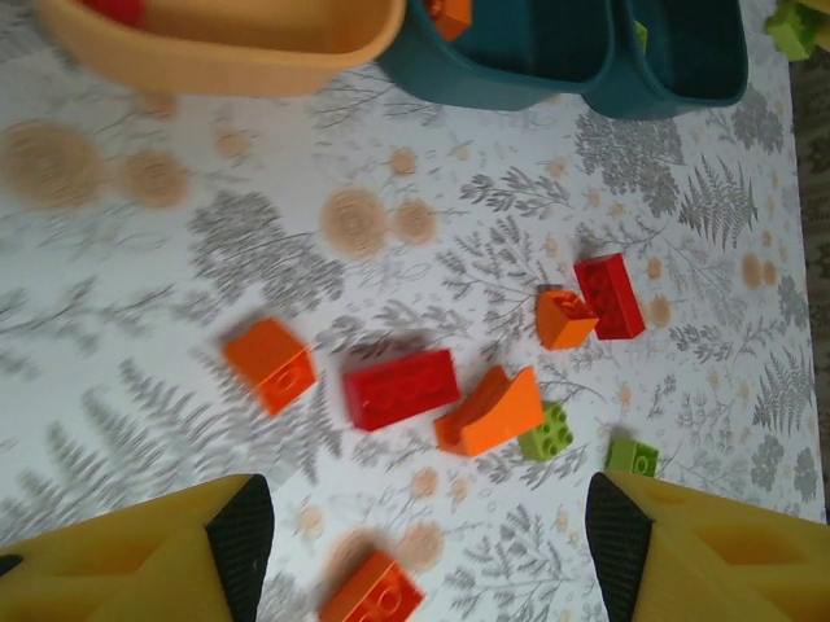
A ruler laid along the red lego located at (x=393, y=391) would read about 6.5 cm.
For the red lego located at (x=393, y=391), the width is 3.2 cm.
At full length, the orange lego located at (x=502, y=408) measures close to 7.1 cm.
